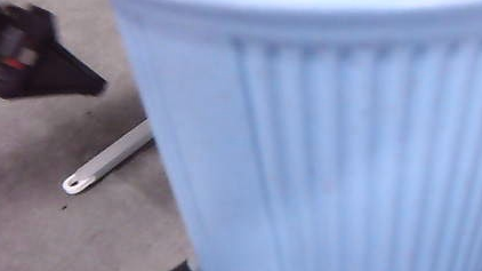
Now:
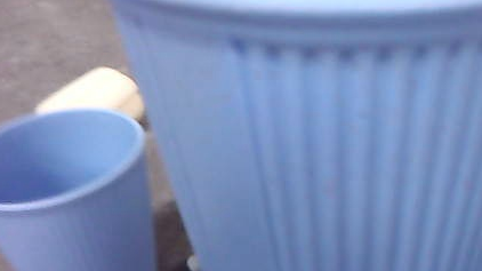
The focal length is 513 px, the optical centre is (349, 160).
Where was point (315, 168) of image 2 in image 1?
moved
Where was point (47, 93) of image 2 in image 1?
hidden
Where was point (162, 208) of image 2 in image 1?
hidden
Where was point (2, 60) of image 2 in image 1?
out of view
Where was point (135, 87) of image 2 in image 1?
hidden
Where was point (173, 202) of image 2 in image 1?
hidden
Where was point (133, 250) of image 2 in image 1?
hidden
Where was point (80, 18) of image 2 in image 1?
out of view
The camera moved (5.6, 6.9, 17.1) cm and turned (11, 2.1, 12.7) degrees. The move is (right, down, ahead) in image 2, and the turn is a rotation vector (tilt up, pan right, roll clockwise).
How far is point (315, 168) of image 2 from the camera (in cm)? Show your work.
Match in image 1: it moved, so can't triangulate
Estimated depth ≈ 6.3 cm
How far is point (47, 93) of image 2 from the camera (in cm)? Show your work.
Match in image 1: hidden, so can't triangulate
Estimated depth ≈ 51.2 cm
